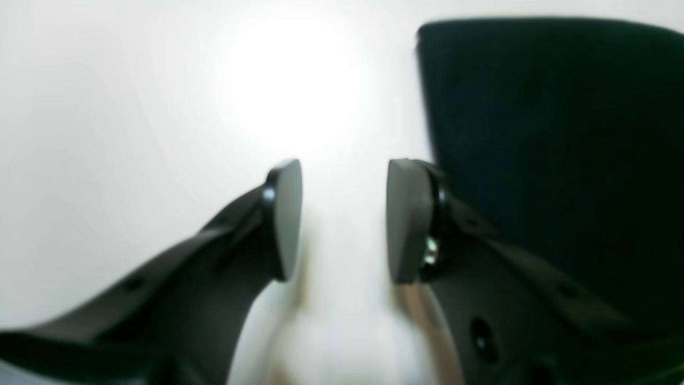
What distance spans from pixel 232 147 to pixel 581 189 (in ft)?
0.598

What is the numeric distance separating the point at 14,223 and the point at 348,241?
165 millimetres

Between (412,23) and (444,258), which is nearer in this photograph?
(444,258)

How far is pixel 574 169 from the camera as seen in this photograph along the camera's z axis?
15.1cm

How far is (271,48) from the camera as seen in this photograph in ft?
0.518

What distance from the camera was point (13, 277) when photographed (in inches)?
5.38

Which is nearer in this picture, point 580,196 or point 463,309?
point 463,309

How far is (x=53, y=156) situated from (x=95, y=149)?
0.021 m

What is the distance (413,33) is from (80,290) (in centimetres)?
21.4

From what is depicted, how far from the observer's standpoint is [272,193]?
83 millimetres

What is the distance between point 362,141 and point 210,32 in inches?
4.08

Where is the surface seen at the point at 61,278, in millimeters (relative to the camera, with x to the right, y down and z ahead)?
(-137, 40, 137)

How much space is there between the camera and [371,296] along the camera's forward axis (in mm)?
139

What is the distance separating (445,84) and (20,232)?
0.750ft

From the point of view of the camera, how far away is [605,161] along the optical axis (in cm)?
15.2

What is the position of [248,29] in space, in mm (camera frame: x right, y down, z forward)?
(-55, -92, 159)

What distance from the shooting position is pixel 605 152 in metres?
0.153

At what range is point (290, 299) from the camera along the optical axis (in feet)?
0.454

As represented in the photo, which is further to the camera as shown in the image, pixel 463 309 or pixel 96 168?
pixel 96 168

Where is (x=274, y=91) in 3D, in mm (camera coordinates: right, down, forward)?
(-39, -55, 155)

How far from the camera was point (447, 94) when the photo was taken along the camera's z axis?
0.511 feet
